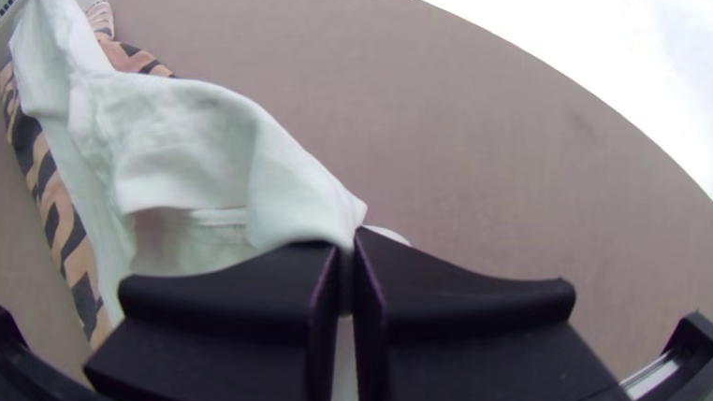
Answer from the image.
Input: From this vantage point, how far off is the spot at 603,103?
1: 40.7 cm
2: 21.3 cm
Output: 2
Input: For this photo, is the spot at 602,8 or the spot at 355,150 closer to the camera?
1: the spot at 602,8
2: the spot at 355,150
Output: 2
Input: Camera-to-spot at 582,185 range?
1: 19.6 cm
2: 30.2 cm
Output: 1
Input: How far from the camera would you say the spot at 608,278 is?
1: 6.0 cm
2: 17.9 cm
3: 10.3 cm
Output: 2
